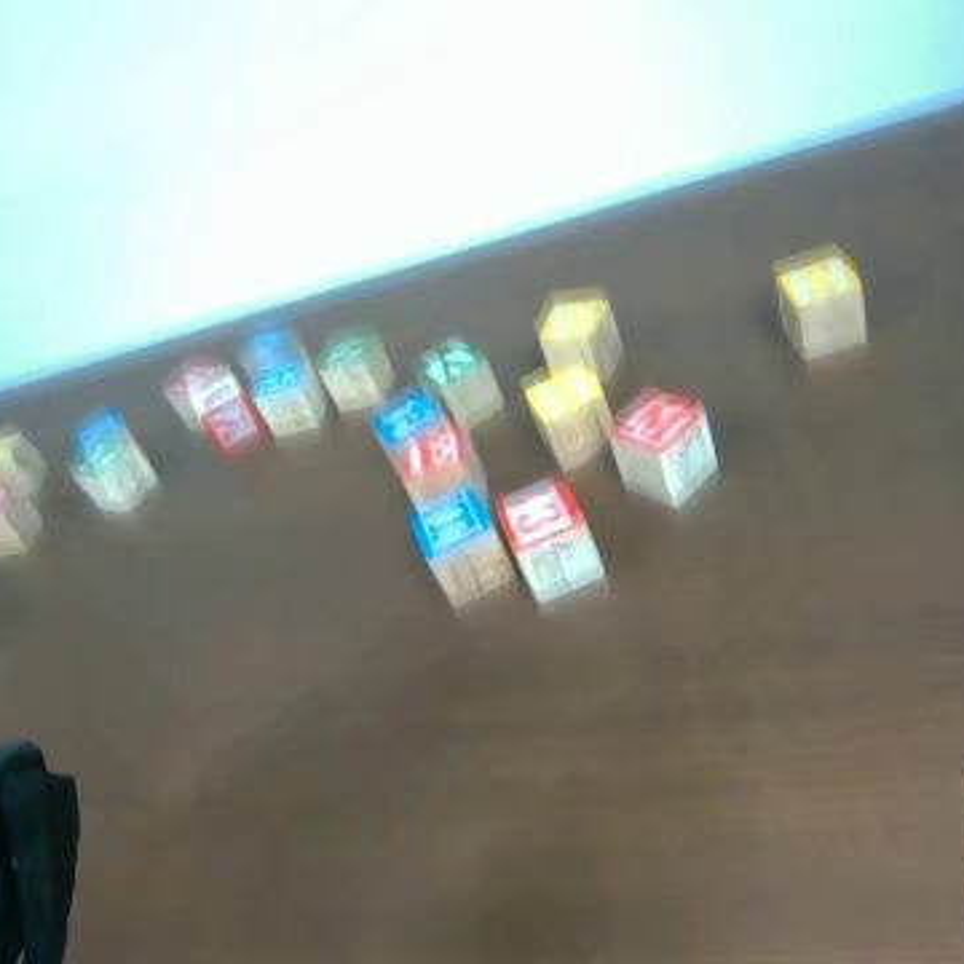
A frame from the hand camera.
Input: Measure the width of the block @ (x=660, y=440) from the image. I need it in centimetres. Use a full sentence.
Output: The real-world width of the block @ (x=660, y=440) is close to 3.9 centimetres.
